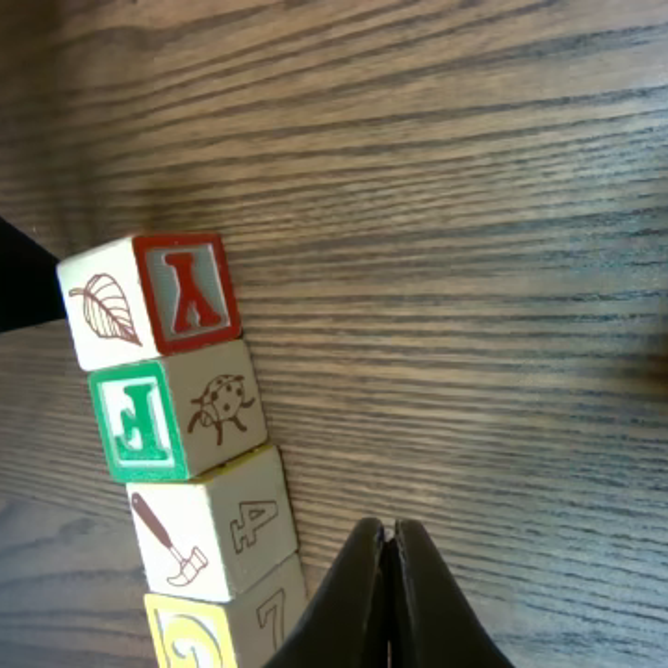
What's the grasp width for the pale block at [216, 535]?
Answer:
That'd be about 0.039 meters.
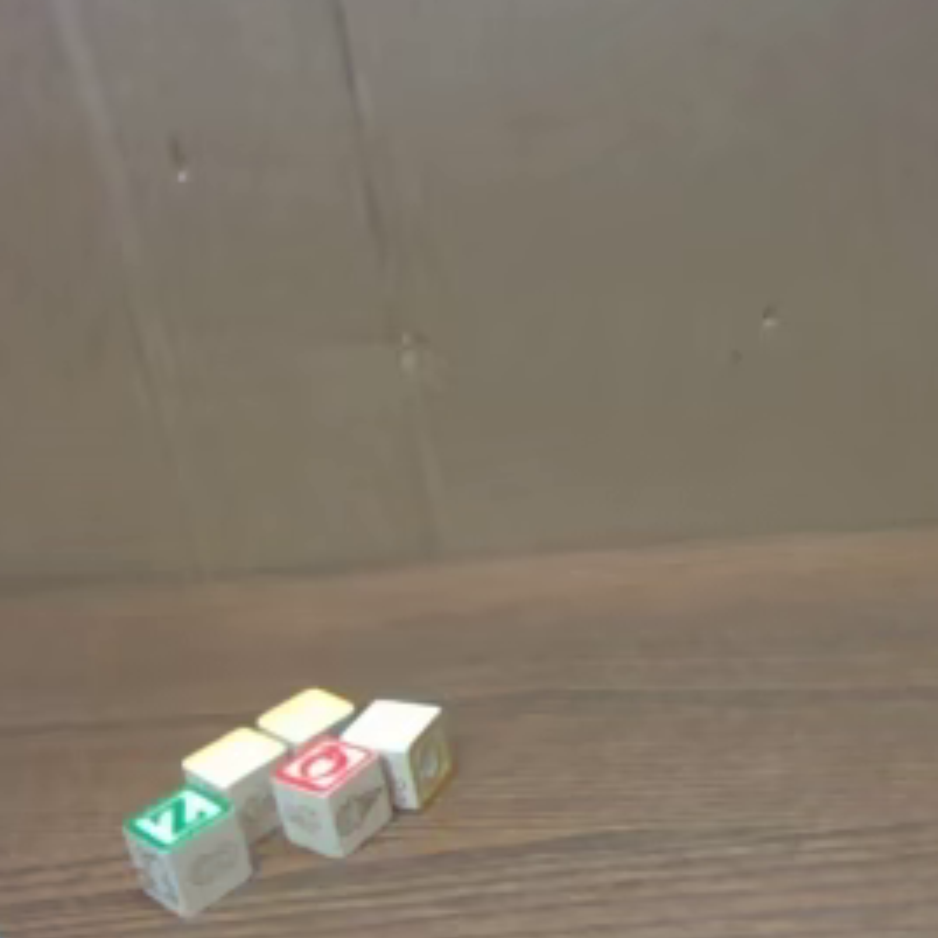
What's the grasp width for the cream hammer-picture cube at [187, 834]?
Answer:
That'd be about 0.037 meters.
